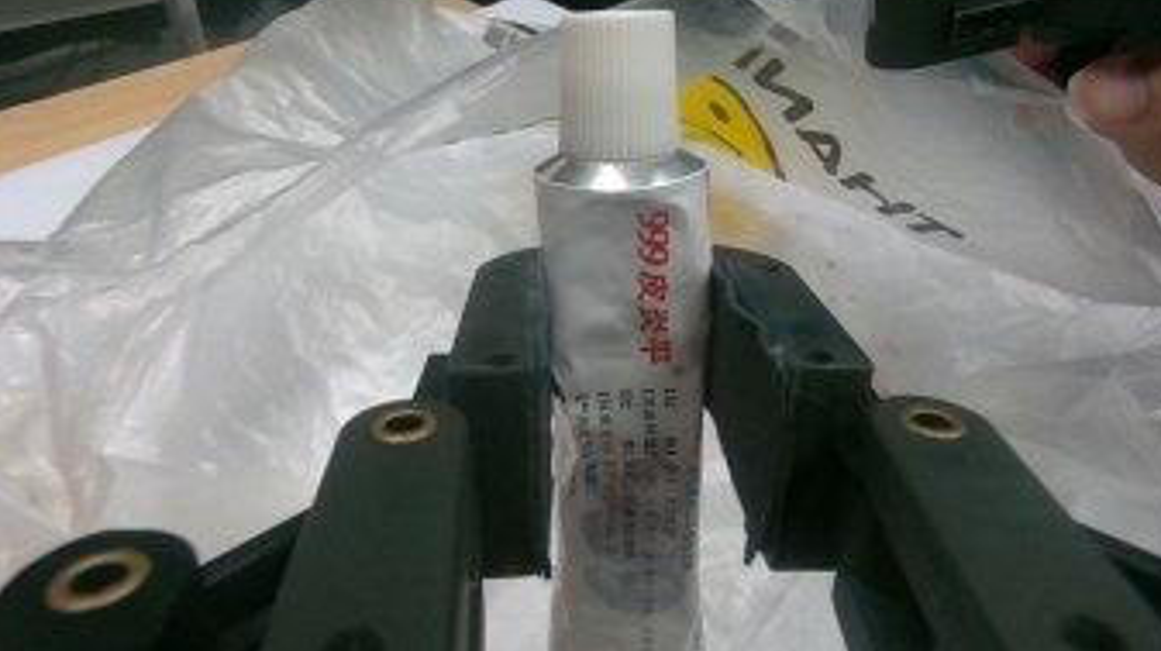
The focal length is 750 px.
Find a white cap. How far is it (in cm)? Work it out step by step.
Pixel: (621, 111)
Opposite edges: (621, 12), (621, 160)
Size in the image = 160 - 12 = 148 px
Real size ≈ 1.6 cm
Distance from the camera = focal length * real size / size in the image = 750 * 1.6 / 148 = 8.1 cm
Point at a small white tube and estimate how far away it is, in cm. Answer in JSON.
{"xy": [621, 184], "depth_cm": 8.5}
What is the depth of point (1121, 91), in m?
0.169
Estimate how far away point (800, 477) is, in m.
0.078
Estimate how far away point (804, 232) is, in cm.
37.9
